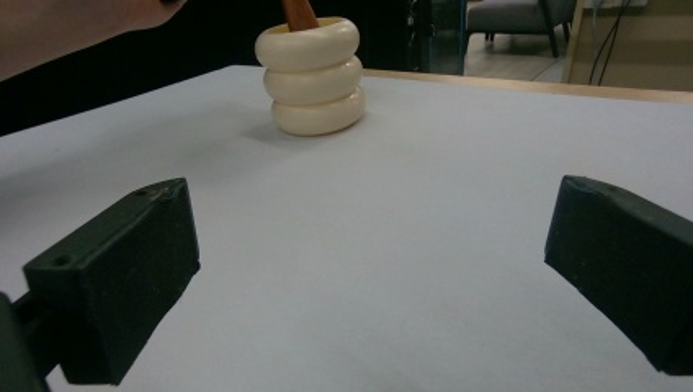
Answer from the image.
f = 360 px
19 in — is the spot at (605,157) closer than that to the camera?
Yes
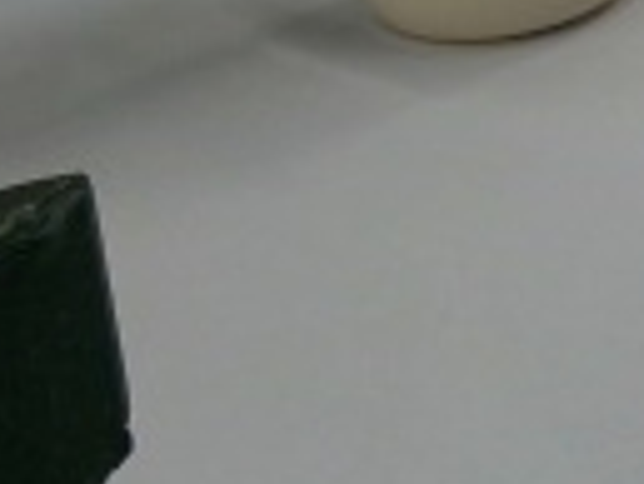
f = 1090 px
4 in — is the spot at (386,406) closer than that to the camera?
No
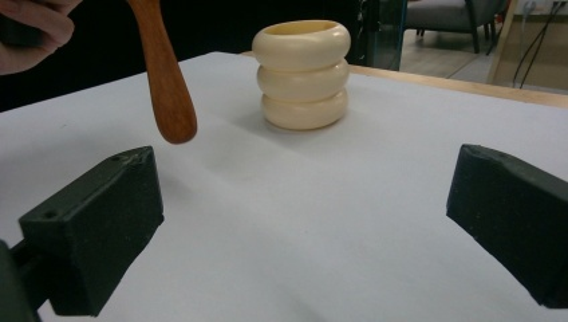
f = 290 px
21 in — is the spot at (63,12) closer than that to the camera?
Yes
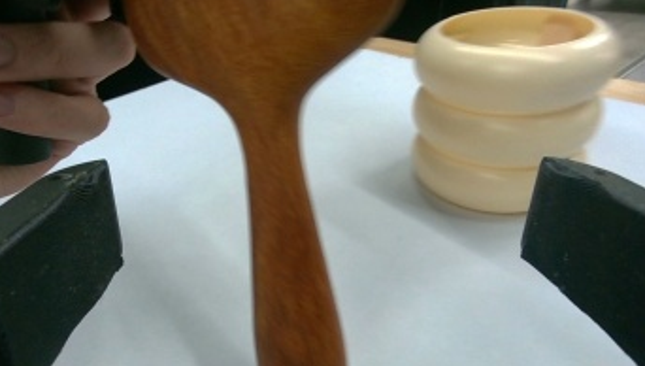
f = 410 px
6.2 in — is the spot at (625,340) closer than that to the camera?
Yes
